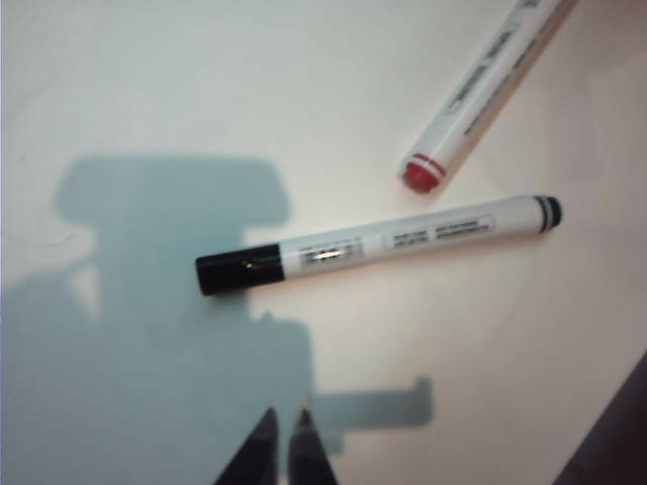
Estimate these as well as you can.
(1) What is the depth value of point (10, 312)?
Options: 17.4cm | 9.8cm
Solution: 17.4cm
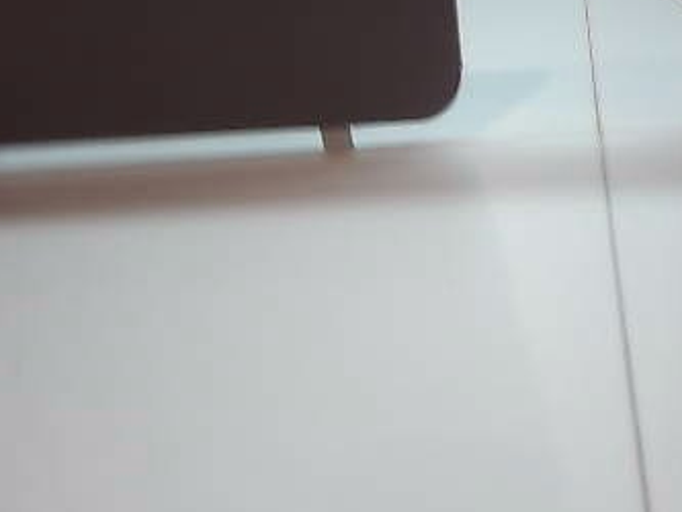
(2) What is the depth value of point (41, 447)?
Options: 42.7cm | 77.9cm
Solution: 42.7cm
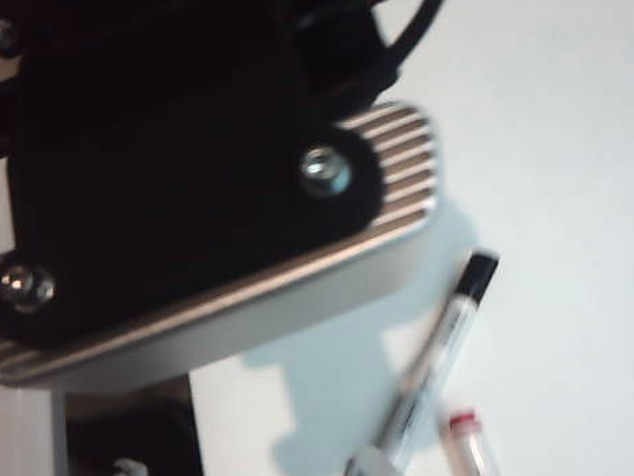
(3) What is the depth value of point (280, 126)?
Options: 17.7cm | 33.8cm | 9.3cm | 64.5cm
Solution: 9.3cm
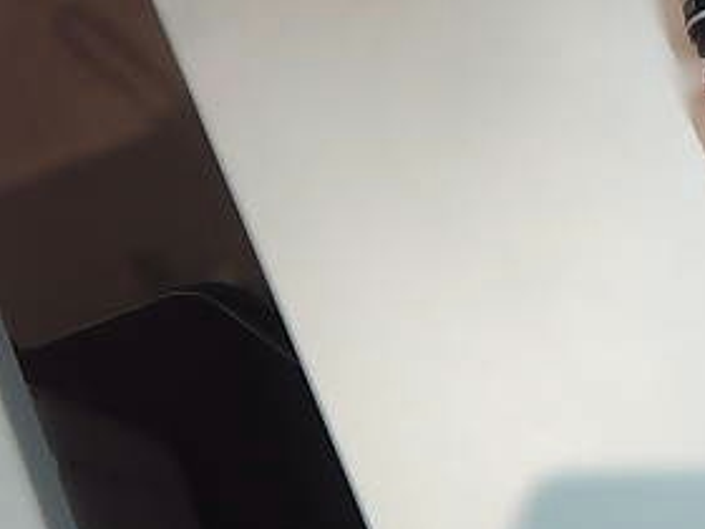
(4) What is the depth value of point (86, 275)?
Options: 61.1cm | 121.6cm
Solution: 121.6cm
